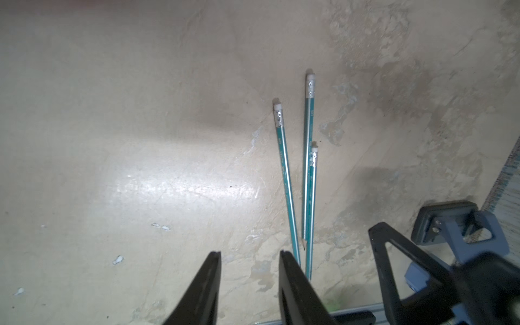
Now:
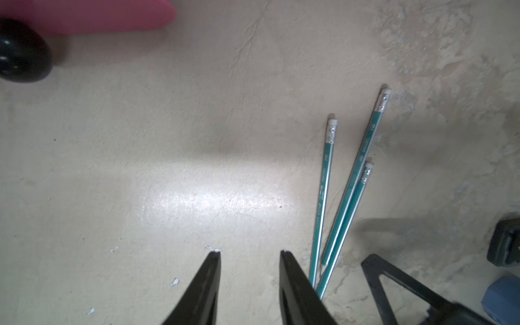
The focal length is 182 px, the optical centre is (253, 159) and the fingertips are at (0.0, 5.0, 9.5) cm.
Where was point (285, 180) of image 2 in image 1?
[236, 160]
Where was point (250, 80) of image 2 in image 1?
[200, 54]
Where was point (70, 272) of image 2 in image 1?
out of view
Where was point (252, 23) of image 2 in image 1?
out of view
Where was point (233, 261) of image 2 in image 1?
[182, 238]
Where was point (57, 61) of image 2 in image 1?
out of view
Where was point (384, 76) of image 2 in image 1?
[331, 67]
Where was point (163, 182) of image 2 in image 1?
[104, 154]
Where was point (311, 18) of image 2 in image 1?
out of view
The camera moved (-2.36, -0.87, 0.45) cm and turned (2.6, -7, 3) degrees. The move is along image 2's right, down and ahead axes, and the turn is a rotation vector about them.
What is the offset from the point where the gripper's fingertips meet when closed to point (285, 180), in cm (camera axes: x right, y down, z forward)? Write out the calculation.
Same point in image 1: (236, 160)
Lens distortion: small
With the camera's turn undone = (236, 160) rotated by (-2.6, 7, -3) degrees = (259, 169)
Shift in x = 259 − 285 = -26 px
Pixels from centre = 259 − 253 = 6 px
Depth = (focal length × move right − pixels from centre × move ahead) / shift = (182 × (-2.36) − 6 × 0.45) / (-26) = (-429.52 − 2.7) / (-26) = -432.22 / (-26) = 16.6 cm
Right of the camera = (x − centre x) × depth / focal length = (285 − 253) × 16.6 / 182 = 2.9 cm
Down from the camera = (y − centre y) × depth / focal length = (180 − 159) × 16.6 / 182 = 1.9 cm
From the fingertips = (right, down, depth) − fingertips = (2.9, 1.9, 16.6) − (0.0, 5.0, 9.5) = (2.9, -3.1, 7.1) cm
Between the fingers? no
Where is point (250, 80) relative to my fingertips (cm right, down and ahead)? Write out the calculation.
Same point in image 1: (200, 54)
Lens distortion: small
With the camera's turn undone = (200, 54) rotated by (-2.6, 7, -3) degrees = (219, 70)
Shift in x = 219 − 250 = -31 px
Pixels from centre = 219 − 253 = -34 px
Depth = (focal length × move right − pixels from centre × move ahead) / shift = (182 × (-2.36) − (-34) × 0.45) / (-31) = (-429.52 − (-15.3)) / (-31) = -414.22 / (-31) = 13.4 cm
Right of the camera ≈ -0.3 cm
Down from the camera ≈ -5.4 cm
From the fingertips = (right, down, depth) − fingertips = (-0.3, -5.4, 13.4) − (0.0, 5.0, 9.5) = (-0.3, -10.4, 3.9) cm
Between the fingers? no
